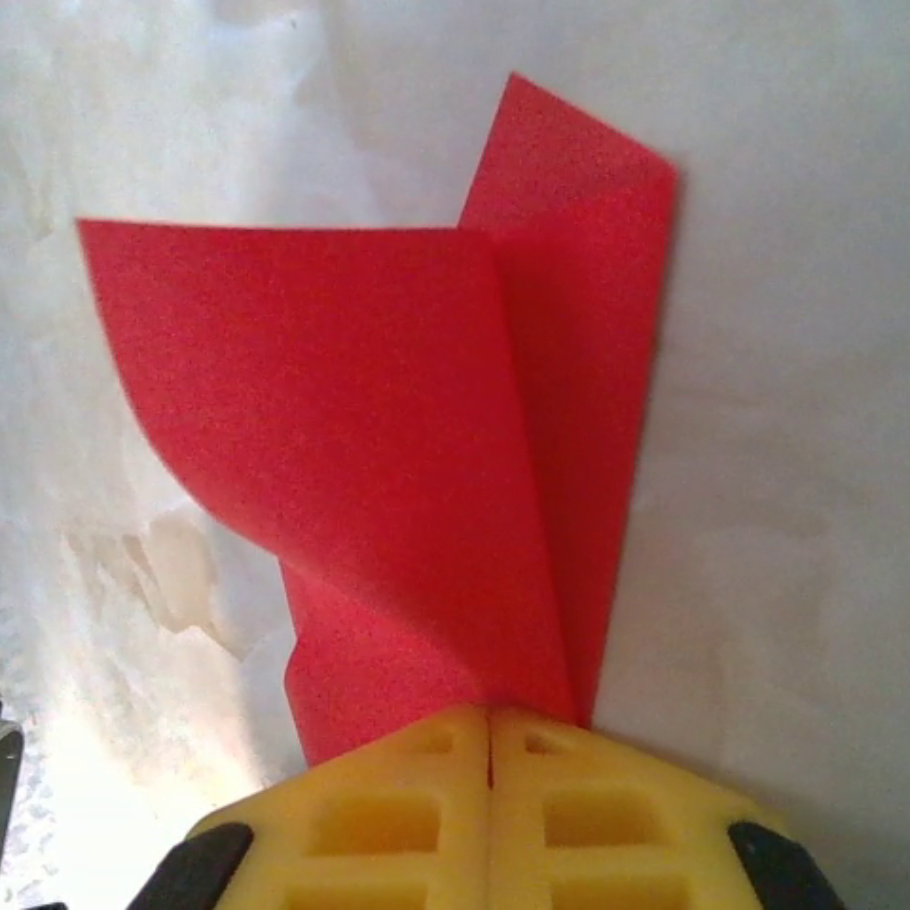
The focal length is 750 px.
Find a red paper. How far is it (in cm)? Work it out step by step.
Pixel: (378, 402)
Endpoints: (382, 231), (541, 711)
Size in the image = √((541 − 382)² + (711 − 231)²) = 506 px
Actual size ≈ 5.6 cm
Distance from the camera = focal length × actual size / size in the image = 750 × 5.6 / 506 = 8.3 cm
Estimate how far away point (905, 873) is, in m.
0.064
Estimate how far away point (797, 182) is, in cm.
5.7
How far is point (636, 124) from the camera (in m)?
0.064
